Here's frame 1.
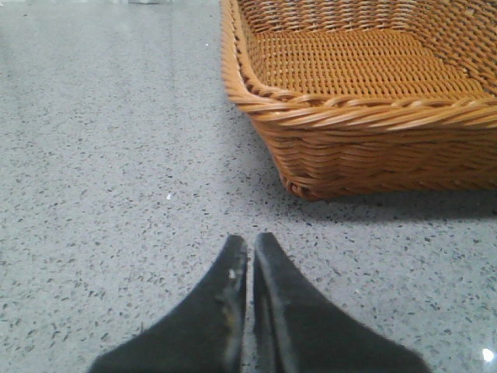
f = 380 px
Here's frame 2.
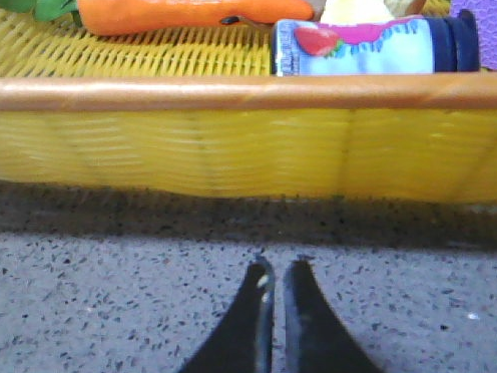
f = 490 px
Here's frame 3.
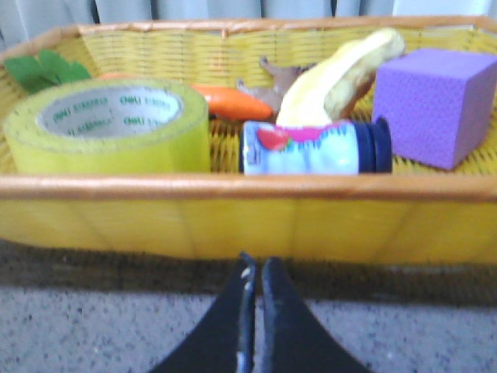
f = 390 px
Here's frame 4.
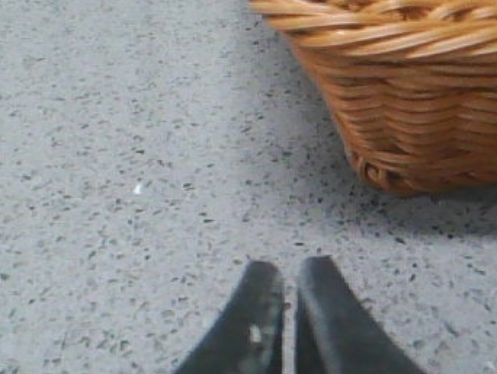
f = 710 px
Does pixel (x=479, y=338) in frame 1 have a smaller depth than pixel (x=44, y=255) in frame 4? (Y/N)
Y

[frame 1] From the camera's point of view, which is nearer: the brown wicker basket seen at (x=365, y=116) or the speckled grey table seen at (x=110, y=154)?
The brown wicker basket

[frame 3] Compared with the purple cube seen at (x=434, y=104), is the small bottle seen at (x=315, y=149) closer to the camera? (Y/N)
Y

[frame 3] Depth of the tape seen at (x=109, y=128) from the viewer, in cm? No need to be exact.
Around 28 centimetres

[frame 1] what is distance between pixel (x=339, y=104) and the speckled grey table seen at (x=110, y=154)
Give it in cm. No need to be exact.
Around 15 centimetres

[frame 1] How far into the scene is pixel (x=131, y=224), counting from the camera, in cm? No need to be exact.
Around 19 centimetres

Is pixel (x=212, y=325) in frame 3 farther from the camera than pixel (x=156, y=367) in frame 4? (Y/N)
N

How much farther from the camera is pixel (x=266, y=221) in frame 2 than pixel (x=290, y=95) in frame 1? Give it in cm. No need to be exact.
4 centimetres

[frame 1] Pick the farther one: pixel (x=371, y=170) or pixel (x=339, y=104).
Pixel (x=371, y=170)

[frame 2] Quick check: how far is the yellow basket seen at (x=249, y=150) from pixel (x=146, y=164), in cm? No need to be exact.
Around 4 centimetres

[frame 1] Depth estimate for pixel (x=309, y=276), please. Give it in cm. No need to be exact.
Around 17 centimetres

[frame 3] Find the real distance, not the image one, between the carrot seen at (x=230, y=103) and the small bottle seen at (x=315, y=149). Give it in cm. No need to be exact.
Around 12 centimetres

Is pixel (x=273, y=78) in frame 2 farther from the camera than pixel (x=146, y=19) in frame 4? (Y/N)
N

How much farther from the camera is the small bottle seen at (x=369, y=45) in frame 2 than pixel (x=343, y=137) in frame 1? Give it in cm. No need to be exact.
3 centimetres

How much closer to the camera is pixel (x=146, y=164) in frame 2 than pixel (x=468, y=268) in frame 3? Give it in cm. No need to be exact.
3 centimetres

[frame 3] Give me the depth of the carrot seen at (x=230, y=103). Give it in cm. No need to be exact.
Around 31 centimetres

